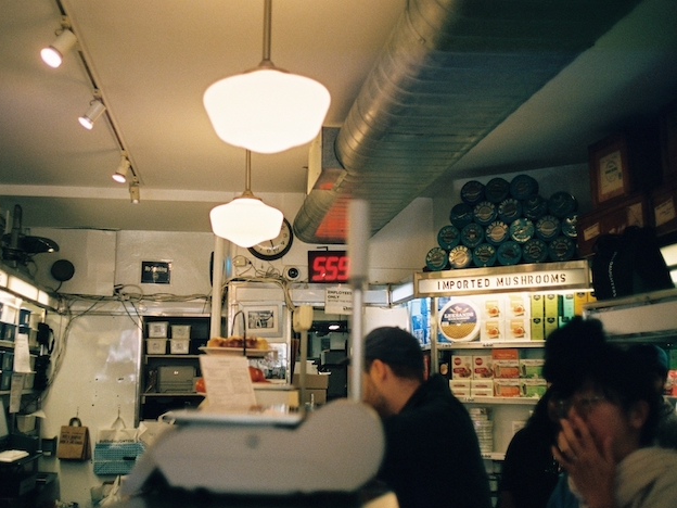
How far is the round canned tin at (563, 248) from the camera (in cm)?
516.0
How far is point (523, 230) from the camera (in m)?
5.32
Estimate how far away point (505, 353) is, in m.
5.39
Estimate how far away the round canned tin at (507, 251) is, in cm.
534.0
